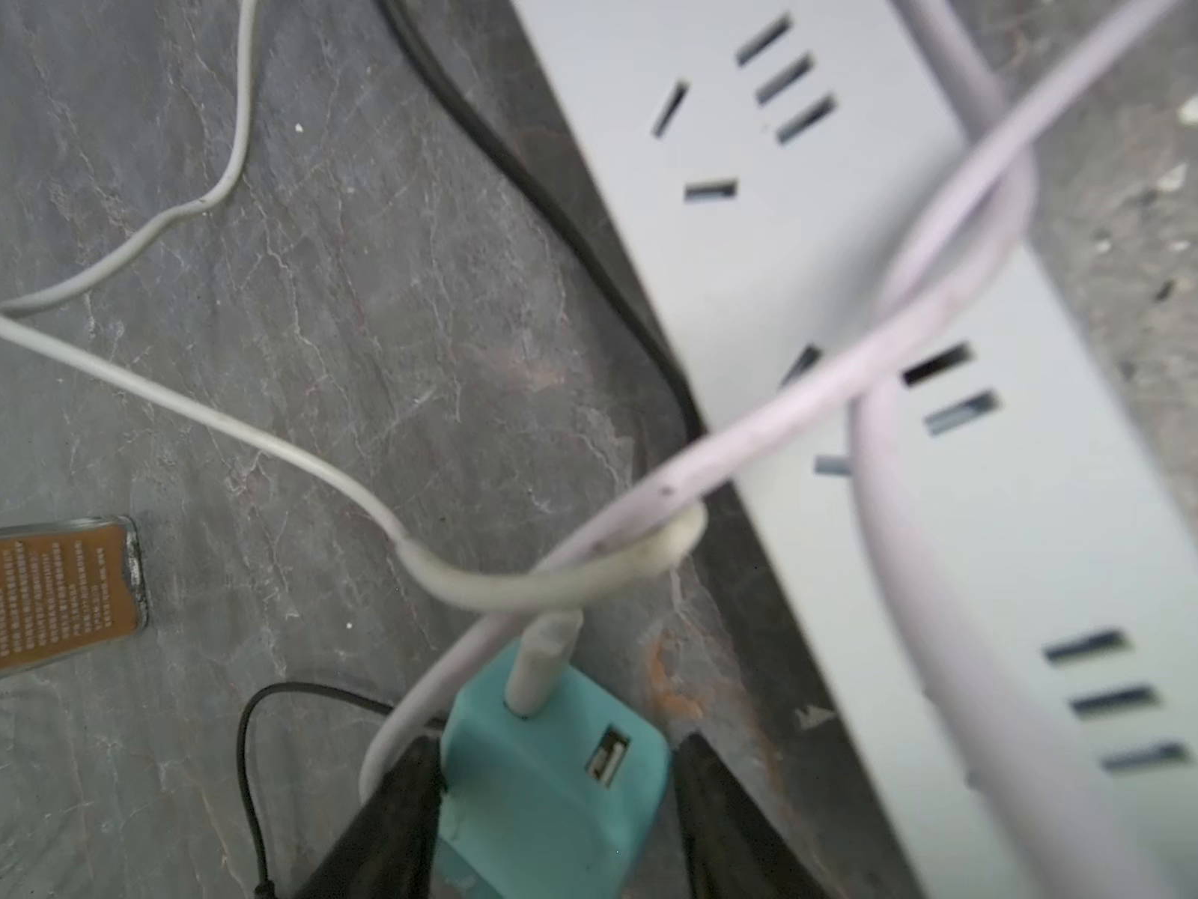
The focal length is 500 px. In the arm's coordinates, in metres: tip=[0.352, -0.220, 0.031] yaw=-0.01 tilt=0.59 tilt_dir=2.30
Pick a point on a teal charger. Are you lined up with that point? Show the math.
Teal charger: pixel (554, 778)
Spot straight below the gripper: (568, 725)
Gap right in the picture ~ 0.000 m
Gap up in the picture ~ -0.006 m
Picture right, in the arm's axes = (cos(yaw), sin(yaw)) = (cos(-0.01), sin(-0.01)) = (1.000, -0.010)
Picture up, in the arm's axes = (-sin(yaw), cos(yaw)) = (0.010, 1.000)
Move = gap right * picture right + gap up * picture up = 0.000 * (1.000, -0.010) + (-0.006) * (0.010, 1.000) = (0.000, -0.006) m
Goal = tip + move = (0.352, -0.220) + (0.000, -0.006) = (0.352, -0.226) m
Distance to move = sqrt(0.000**2 + (-0.006)**2) = 0.006 m
Lined up (within 0.02 m)? 0.006 < 0.02, so yes
